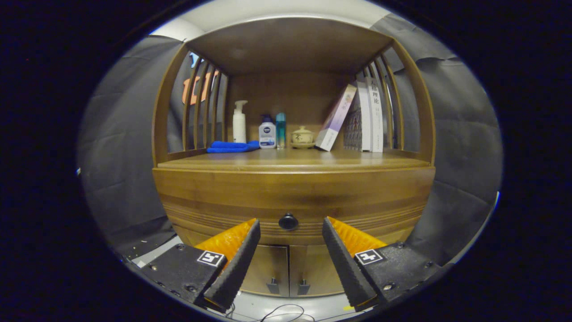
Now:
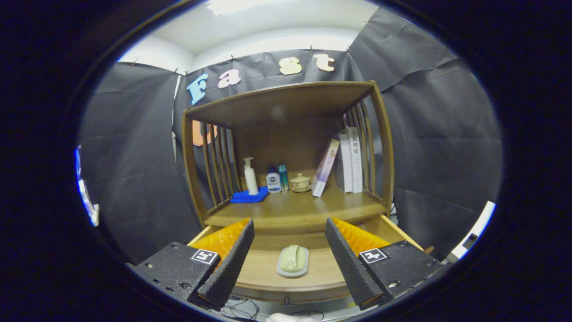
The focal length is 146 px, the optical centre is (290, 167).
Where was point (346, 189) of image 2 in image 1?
[364, 146]
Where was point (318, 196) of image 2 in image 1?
[326, 149]
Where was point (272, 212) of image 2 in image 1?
[260, 157]
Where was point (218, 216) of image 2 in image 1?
[181, 160]
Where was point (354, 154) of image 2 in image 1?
[374, 104]
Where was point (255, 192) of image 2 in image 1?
[242, 141]
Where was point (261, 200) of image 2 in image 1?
[248, 150]
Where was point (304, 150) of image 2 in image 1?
[310, 102]
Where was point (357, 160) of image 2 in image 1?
[377, 111]
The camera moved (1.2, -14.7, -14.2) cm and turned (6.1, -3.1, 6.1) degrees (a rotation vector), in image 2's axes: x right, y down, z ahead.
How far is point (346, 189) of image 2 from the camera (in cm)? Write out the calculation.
Same point in image 1: (364, 146)
Lens distortion: too large to triangulate
Estimated depth ≈ 50.8 cm
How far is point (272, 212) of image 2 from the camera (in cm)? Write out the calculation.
Same point in image 1: (260, 157)
Lens distortion: too large to triangulate
Estimated depth ≈ 43.1 cm
